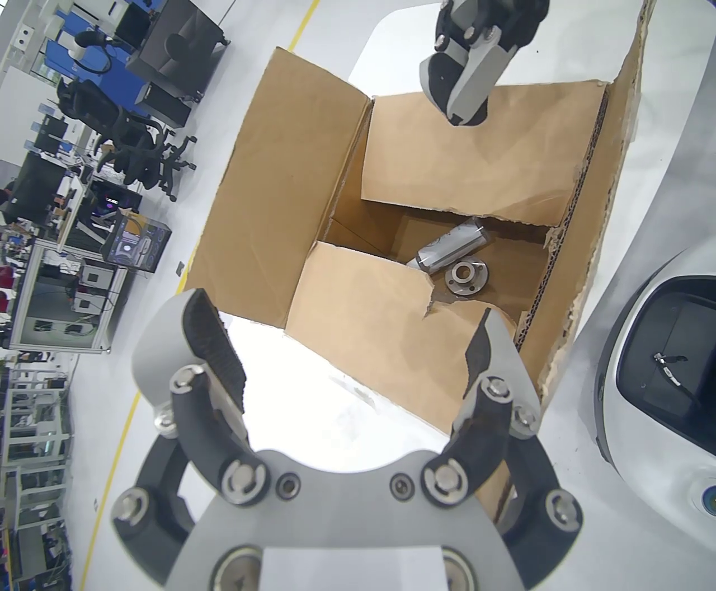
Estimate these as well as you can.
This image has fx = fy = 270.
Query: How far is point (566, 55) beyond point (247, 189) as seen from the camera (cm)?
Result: 6.8
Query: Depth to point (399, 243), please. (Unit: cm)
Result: 43.5
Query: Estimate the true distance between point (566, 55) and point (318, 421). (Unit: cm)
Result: 69.2
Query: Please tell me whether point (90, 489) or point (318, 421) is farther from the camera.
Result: point (90, 489)
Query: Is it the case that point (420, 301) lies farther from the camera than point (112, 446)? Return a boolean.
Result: false
